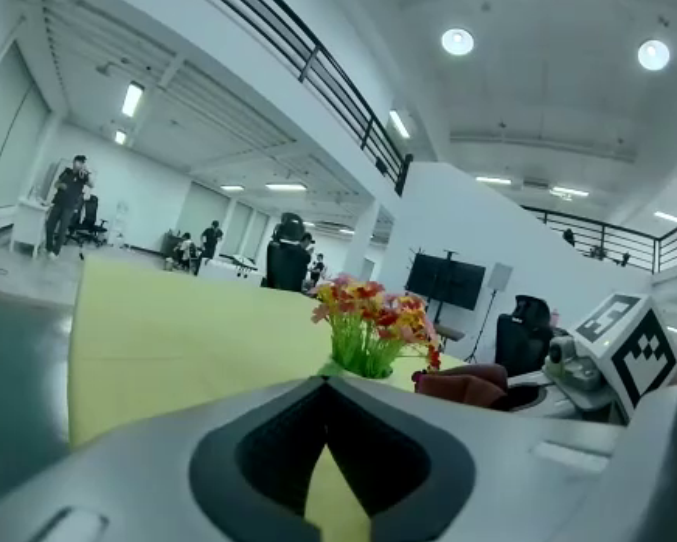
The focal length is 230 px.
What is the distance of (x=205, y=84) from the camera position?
2.141 meters

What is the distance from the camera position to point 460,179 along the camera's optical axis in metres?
4.232

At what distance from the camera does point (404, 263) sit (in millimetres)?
4462

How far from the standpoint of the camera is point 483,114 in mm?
4903

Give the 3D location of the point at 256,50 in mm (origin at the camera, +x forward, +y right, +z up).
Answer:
(1687, -769, 2161)

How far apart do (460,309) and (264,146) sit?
4.280 m

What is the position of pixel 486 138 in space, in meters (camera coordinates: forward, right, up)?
(5.702, 4.367, 3.804)

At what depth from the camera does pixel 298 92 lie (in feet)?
7.302

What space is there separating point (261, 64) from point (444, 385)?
2812 mm

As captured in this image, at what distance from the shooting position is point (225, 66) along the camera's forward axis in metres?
1.562

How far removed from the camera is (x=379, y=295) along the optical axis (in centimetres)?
30.1

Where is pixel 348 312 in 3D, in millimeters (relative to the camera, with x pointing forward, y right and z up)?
(280, 12, -50)

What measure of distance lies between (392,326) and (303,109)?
287.7 cm

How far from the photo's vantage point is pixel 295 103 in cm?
225.8

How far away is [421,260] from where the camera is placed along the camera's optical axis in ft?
13.522
